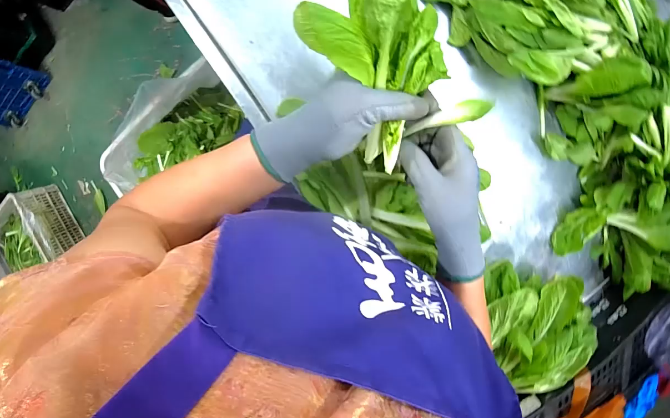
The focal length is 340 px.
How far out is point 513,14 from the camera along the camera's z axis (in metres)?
0.343

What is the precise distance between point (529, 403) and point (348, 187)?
1.527ft

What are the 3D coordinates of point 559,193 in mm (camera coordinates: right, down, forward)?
(386, -27, 492)

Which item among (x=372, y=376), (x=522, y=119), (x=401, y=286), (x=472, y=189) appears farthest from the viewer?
(x=522, y=119)

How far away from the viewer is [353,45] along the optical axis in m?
0.262

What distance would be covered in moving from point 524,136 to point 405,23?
321 mm

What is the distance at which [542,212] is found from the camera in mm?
498

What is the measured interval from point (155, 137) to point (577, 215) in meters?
1.156

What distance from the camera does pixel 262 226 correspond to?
221 millimetres

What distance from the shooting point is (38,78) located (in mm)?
1120

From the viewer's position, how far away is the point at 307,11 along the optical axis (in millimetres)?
247

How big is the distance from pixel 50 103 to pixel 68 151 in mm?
287

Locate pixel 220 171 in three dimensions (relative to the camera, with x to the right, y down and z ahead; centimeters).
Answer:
(-10.4, -3.5, 29.9)

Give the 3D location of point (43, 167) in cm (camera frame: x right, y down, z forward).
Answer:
(-146.7, -22.7, 126.4)

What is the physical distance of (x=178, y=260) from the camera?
161 millimetres

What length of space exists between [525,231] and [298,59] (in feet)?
1.457

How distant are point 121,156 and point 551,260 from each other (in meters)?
1.190

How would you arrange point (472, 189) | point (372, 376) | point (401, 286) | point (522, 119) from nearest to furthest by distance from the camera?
point (372, 376)
point (401, 286)
point (472, 189)
point (522, 119)

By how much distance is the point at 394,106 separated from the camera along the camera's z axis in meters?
0.283

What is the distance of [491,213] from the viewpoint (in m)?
0.496

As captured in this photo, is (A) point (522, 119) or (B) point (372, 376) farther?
(A) point (522, 119)

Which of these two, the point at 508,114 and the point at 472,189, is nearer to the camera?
the point at 472,189

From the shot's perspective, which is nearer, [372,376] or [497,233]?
[372,376]
